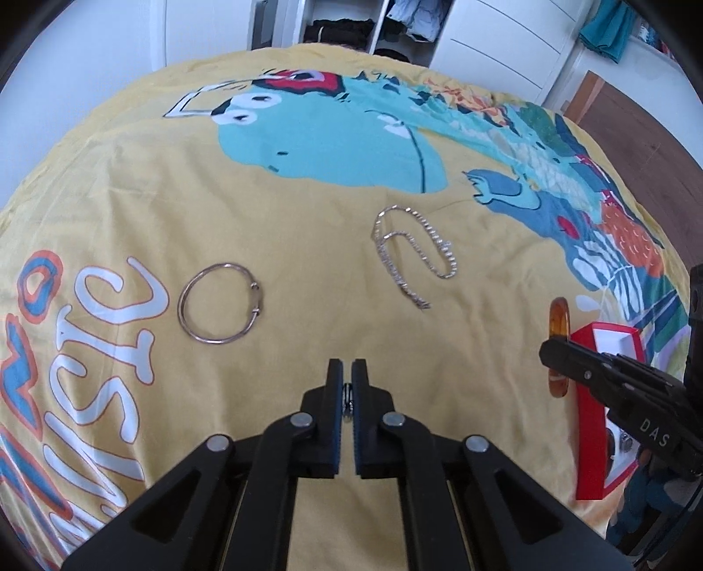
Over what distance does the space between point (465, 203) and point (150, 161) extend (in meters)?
0.39

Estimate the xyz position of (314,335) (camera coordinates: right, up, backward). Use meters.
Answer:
(-0.024, -0.028, -0.193)

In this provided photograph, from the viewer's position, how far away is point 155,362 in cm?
15.1

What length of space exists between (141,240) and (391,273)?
8.94 inches

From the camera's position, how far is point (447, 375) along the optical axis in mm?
194

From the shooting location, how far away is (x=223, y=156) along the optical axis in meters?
0.26

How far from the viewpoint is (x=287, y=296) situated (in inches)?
7.95

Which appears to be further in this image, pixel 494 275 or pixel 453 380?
pixel 494 275

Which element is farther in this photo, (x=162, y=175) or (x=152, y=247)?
(x=162, y=175)

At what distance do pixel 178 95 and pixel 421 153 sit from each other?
19.40 inches

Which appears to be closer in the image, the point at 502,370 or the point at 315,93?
the point at 502,370

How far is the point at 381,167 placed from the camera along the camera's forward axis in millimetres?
300

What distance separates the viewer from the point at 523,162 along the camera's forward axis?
1.438ft

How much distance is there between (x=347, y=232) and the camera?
236mm

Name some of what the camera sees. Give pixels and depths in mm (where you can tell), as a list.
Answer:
- thin silver bangle (220, 310)
- sparkling silver chain (424, 254)
- small silver ring (348, 398)
- yellow cartoon-print bedspread (273, 189): 245 mm

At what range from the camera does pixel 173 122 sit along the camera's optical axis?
0.944 ft

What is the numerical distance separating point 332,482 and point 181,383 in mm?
120

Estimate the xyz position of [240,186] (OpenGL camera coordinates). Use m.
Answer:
(-0.108, 0.110, -0.240)
